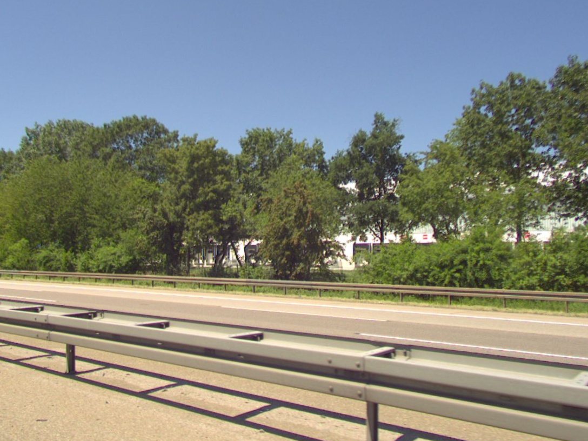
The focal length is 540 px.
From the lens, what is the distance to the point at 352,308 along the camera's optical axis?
2092cm

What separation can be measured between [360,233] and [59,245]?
2601 cm

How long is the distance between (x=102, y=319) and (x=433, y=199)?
92.5ft

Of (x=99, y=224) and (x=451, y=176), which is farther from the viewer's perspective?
(x=99, y=224)

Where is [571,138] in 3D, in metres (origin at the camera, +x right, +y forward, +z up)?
(15.20, 32.29, 4.36)

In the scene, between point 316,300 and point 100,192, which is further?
point 100,192

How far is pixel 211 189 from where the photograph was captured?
33.1 meters

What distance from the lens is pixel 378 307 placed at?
21.4m

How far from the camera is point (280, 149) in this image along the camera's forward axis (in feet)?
148

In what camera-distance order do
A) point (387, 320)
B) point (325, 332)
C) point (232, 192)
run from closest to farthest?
1. point (325, 332)
2. point (387, 320)
3. point (232, 192)

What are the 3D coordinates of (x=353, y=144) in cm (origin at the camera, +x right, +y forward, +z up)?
(450, 4366, 578)

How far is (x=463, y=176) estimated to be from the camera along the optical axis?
1446 inches

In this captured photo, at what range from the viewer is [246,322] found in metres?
13.5

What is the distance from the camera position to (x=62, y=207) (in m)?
44.4

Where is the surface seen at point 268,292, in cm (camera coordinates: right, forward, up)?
(-140, 2933, -381)

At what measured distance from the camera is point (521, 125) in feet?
125

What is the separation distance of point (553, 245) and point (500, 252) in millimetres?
1948

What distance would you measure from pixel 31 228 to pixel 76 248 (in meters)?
9.36

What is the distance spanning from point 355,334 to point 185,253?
2673cm

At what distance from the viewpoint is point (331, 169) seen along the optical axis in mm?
43131

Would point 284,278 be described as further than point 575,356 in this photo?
Yes

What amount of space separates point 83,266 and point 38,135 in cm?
3314

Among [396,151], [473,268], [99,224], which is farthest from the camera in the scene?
[396,151]
